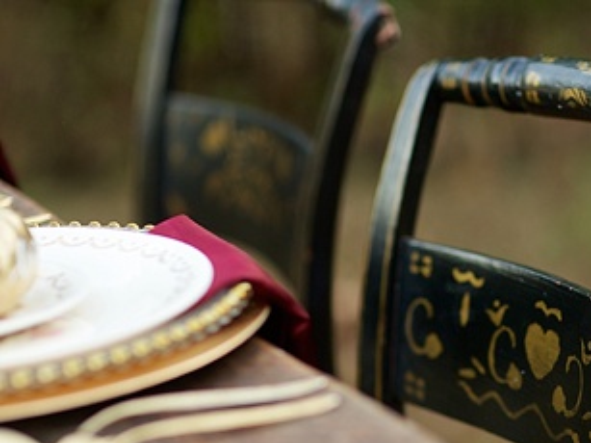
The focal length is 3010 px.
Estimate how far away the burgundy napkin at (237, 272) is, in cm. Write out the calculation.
Endpoints: (149, 231), (310, 328)
Real span ≈ 15.9 cm
Apparent span = √((310 − 149)² + (328 − 231)²) = 188 px
Distance from the camera = focal length × real span ÷ apparent span = 3010 × 15.9 ÷ 188 = 254.6 cm
